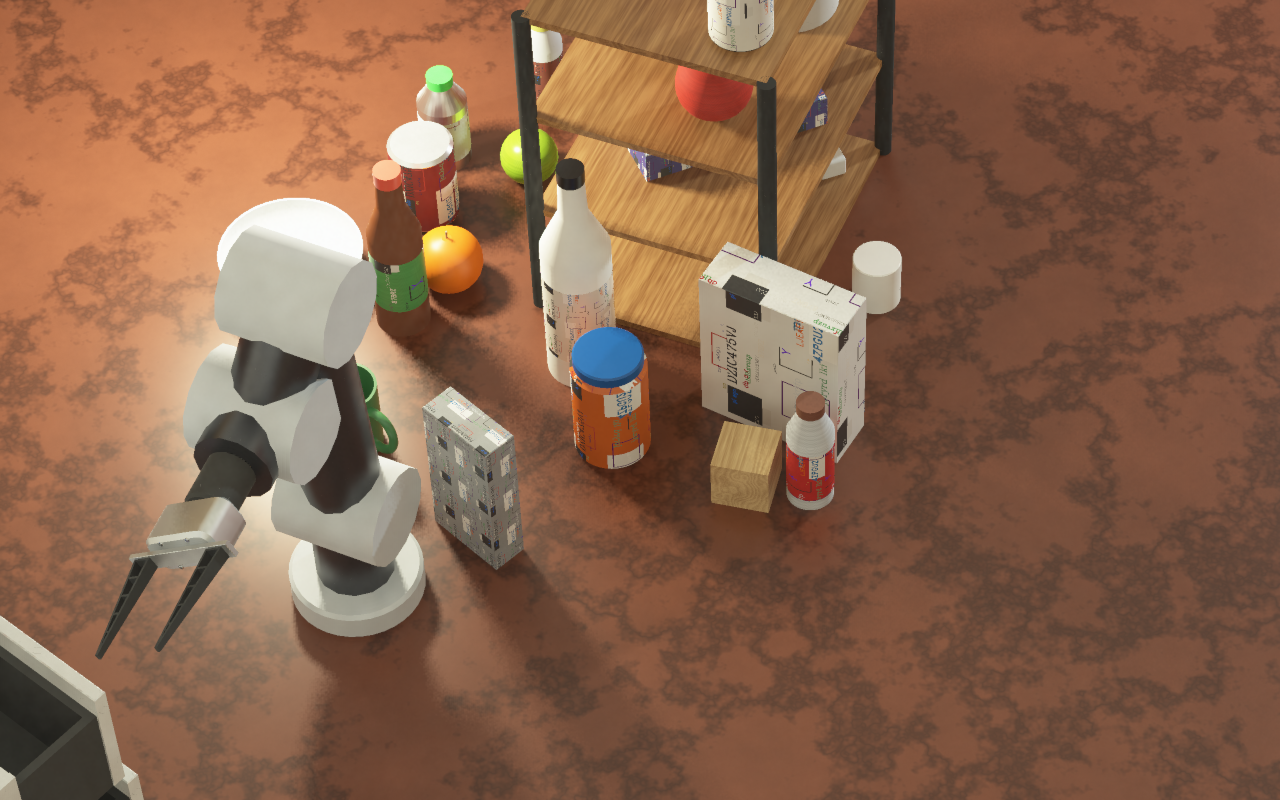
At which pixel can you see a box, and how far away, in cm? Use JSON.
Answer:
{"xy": [473, 477], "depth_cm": 379.6}

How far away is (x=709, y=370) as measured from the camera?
396.9 cm

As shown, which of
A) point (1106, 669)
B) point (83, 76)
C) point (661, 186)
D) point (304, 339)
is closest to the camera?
point (304, 339)

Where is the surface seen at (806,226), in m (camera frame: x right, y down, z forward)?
(0.186, -0.193, 4.178)

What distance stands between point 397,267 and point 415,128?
0.21 m

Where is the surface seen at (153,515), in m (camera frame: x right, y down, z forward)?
(-0.513, 0.122, 3.949)

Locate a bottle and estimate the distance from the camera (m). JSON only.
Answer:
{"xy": [397, 256], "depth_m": 4.004}

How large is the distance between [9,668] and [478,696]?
80.9 cm

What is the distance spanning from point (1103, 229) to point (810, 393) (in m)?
0.51

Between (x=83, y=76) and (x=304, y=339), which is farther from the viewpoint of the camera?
(x=83, y=76)

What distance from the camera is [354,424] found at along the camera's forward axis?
11.878ft

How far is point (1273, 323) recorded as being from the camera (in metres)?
4.07

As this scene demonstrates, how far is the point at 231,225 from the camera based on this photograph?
4.15 meters

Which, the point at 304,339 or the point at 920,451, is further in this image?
the point at 920,451

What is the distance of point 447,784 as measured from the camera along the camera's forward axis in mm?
3714

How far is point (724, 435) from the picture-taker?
3915 millimetres

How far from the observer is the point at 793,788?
3697mm

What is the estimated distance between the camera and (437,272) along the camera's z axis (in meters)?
4.09

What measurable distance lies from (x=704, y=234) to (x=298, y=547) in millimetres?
546
